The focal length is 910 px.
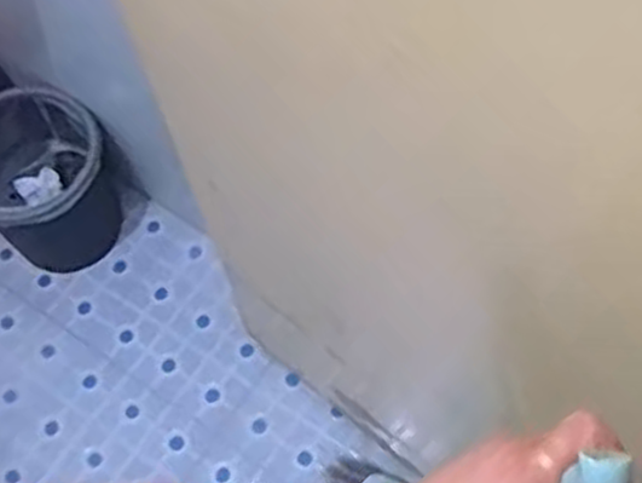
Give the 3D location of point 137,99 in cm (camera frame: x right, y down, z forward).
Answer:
(-28.5, -22.0, 143.8)

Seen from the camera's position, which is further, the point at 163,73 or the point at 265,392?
the point at 265,392

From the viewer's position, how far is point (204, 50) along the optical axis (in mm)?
877

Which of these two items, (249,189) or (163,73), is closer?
(163,73)

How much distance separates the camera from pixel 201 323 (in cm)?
146.8

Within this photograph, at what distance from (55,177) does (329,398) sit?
0.576 meters

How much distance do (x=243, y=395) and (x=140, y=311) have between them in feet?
0.728

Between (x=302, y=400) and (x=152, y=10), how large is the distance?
0.746 metres

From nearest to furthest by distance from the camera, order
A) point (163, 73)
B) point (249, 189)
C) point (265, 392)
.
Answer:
point (163, 73)
point (249, 189)
point (265, 392)

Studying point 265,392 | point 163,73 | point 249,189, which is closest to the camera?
point 163,73

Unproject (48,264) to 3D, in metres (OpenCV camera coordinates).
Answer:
(-0.443, 0.037, 1.515)

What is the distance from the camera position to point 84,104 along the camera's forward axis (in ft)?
4.659

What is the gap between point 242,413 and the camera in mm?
1406

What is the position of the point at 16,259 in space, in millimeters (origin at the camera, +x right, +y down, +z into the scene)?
(-490, 29, 1500)

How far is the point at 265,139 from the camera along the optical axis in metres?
0.992

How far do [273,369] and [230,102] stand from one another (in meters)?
0.596

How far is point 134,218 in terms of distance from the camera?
152.7 cm

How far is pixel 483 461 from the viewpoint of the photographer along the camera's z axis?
1.522ft

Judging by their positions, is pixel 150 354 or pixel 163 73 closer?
pixel 163 73

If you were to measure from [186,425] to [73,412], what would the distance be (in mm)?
175

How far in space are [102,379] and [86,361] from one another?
0.039 meters

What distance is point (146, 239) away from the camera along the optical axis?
1.527 m

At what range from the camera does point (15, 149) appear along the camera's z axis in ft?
4.809
